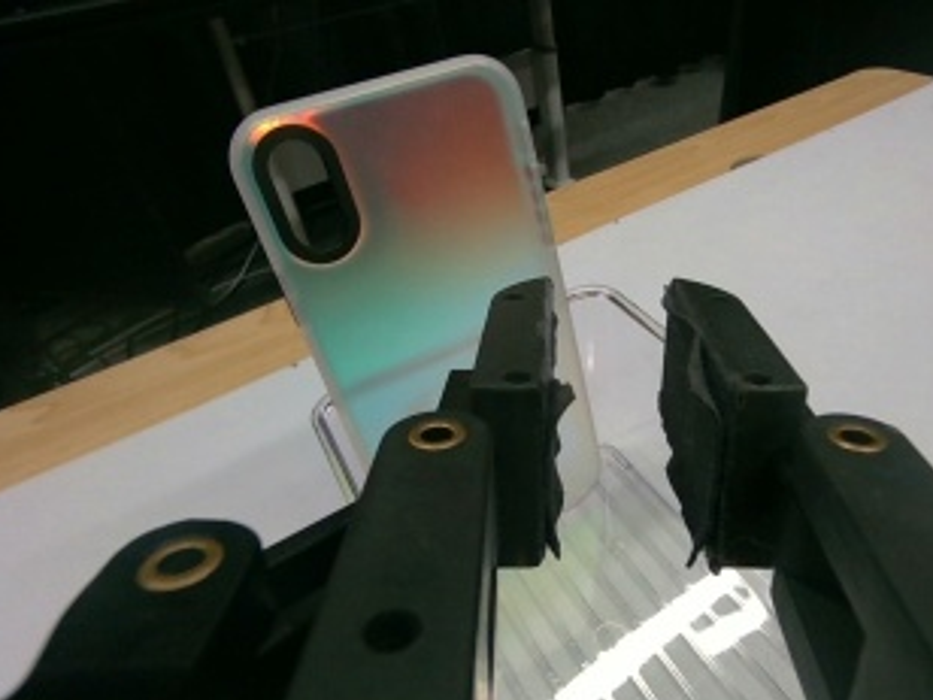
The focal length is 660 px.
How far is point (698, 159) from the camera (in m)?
0.50
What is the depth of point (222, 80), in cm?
129.2
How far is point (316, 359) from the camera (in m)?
0.17
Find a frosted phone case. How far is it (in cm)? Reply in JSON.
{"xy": [416, 134], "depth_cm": 16.2}
